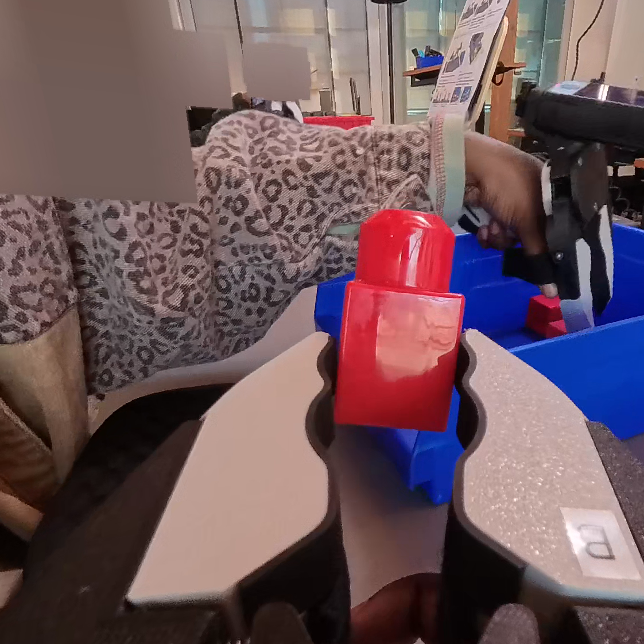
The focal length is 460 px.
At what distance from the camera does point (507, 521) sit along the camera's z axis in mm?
66

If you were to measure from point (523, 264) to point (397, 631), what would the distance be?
26.5cm

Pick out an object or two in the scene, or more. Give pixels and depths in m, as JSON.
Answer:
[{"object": "red mega block", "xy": [397, 353], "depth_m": 0.118}]

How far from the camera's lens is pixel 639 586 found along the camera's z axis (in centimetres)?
5.4

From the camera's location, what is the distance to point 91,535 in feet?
0.244

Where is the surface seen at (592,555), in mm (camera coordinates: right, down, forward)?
(40, 34, 59)

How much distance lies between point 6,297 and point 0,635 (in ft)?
0.529

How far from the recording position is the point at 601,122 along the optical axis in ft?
0.872

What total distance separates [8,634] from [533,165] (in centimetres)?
35.3

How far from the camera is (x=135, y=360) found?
354mm

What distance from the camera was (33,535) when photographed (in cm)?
26.3

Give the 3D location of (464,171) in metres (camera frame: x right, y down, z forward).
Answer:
(0.106, -0.107, 0.327)

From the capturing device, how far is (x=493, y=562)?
0.061 m

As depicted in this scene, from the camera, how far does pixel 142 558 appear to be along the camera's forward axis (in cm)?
6.9
